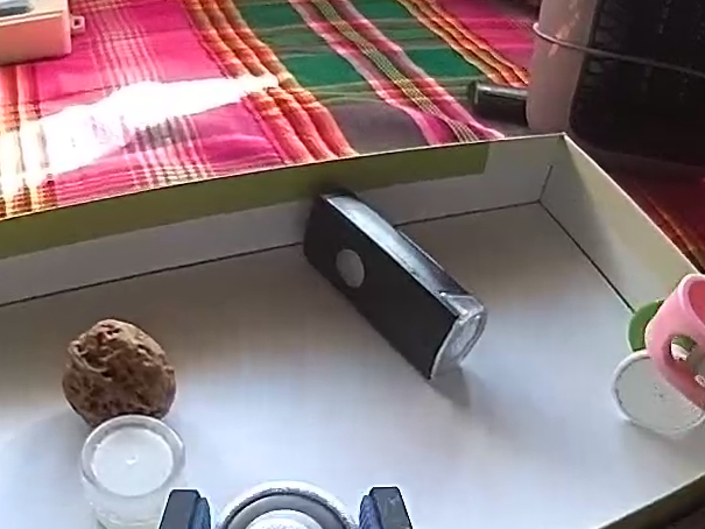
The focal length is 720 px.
The walnut has a width of 0.03 m.
The small jar at pixel (135,453) lies at a distance from the walnut at pixel (115,369) of about 0.02 m.
Weighing the small jar against the pink clip for camera distance, the nearer is the pink clip.
The distance from the camera to the walnut comes out to 0.18 m.
